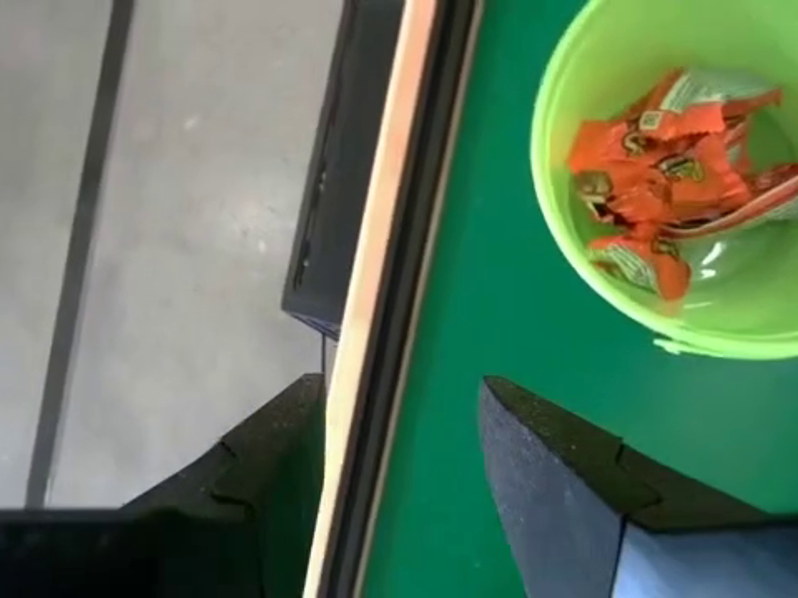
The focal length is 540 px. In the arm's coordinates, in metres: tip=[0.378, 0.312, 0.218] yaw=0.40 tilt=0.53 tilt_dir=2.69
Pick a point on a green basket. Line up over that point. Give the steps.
Green basket: at (699, 183)
Where the gripper would land: (509, 351)
Offset right in the picture ≈ 0.087 m
Offset up in the picture ≈ 0.078 m
Picture right, in the arm's axes = (cos(yaw), sin(yaw)) = (cos(0.40), sin(0.40)) = (0.921, 0.389)
Picture up, in the arm's axes = (-sin(yaw), cos(yaw)) = (-0.389, 0.921)
Move = offset right × picture right + offset up × picture up = 0.087 × (0.921, 0.389) + 0.078 × (-0.389, 0.921) = (0.050, 0.106) m
Target = tip + move = (0.378, 0.312) + (0.050, 0.106) = (0.428, 0.418) m
Distance to move = √(0.050² + 0.106²) = 0.117 m
Lined up already (within 0.02 m)? 0.117 ≥ 0.02, so no
